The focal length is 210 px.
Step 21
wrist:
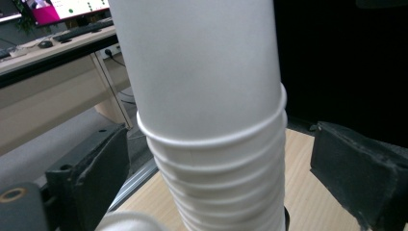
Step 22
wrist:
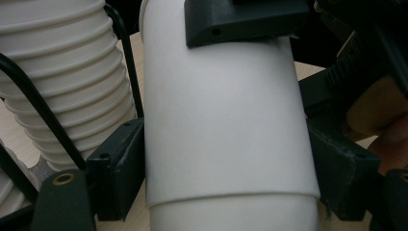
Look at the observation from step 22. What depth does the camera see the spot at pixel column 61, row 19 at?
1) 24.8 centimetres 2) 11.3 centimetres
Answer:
2
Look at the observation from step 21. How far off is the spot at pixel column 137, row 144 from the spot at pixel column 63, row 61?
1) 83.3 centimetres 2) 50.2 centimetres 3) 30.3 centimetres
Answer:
1
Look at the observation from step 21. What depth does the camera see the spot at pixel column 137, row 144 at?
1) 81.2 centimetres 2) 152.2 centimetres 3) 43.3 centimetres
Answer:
2
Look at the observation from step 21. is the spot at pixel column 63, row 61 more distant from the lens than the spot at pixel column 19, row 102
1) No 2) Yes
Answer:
1
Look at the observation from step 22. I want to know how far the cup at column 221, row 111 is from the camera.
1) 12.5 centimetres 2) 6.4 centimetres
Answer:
2
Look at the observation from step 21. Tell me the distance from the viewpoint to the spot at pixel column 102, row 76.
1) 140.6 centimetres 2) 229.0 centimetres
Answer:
1
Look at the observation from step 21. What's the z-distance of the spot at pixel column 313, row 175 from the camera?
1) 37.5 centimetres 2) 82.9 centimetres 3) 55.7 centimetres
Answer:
1
